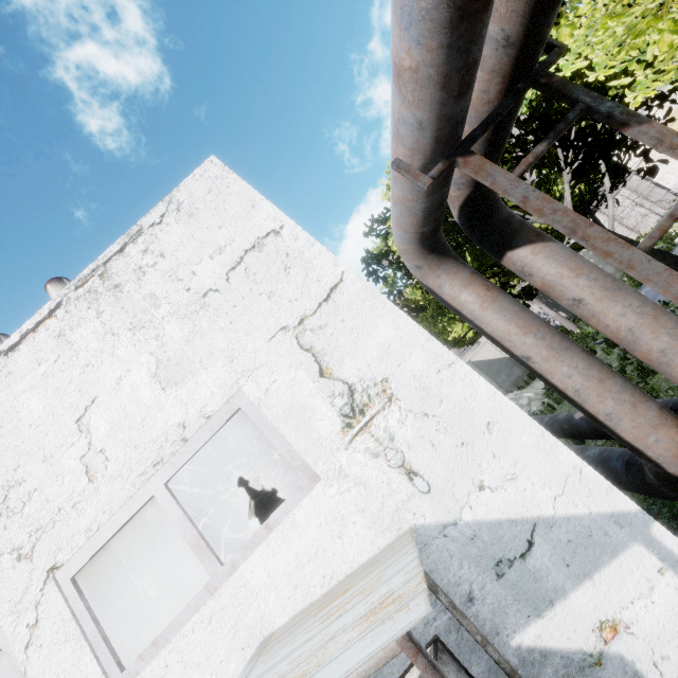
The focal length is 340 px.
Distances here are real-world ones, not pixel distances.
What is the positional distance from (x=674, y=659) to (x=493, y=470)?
1.80 m

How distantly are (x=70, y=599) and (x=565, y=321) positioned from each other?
23.6 m

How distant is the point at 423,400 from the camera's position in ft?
11.3

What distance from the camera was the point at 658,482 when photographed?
380cm

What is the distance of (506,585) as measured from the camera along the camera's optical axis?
2.93 metres

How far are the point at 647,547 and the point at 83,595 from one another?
5353 millimetres

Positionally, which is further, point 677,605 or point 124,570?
point 124,570

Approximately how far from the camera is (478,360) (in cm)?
2114

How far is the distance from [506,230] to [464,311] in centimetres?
117

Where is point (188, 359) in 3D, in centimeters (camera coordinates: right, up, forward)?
(-176, -24, 396)

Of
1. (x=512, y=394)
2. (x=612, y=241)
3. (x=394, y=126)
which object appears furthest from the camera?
(x=512, y=394)

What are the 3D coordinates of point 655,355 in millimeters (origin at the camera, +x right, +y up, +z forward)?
(3540, -184, 3795)

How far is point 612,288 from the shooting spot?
153 inches

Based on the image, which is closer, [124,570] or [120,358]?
[120,358]

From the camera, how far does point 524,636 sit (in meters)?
2.82

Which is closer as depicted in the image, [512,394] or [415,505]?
[415,505]

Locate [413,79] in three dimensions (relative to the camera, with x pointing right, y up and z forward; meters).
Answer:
(0.48, 1.65, 2.16)

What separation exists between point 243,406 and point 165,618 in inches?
949

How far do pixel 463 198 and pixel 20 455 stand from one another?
6.08 metres

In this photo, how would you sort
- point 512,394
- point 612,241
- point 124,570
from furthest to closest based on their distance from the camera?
point 512,394 > point 124,570 > point 612,241

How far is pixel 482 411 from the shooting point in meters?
3.34

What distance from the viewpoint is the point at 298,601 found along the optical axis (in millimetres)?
3129

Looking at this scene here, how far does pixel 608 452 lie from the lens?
4930mm
